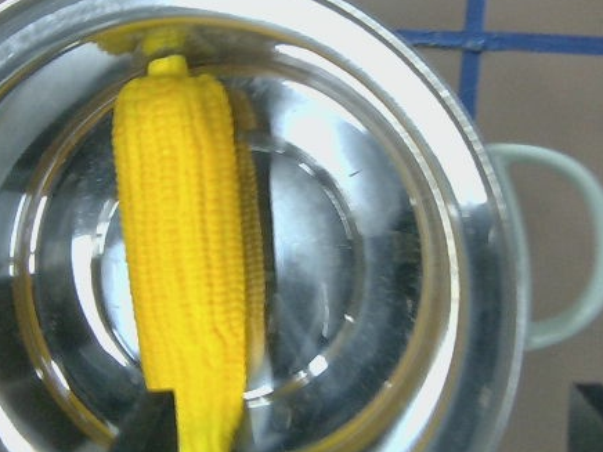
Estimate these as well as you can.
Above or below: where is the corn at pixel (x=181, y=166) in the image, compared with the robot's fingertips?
In the image, the corn at pixel (x=181, y=166) is above the robot's fingertips.
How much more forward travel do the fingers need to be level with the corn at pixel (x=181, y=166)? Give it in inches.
Looks like 4 in.
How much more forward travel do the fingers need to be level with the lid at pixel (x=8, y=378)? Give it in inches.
Looks like 4 in.
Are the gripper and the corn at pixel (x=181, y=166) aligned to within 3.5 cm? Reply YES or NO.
NO
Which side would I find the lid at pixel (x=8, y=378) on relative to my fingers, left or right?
Left, that's it.
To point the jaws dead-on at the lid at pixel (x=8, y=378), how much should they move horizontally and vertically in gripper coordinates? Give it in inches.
You'd move 6 in left and 2 in down.
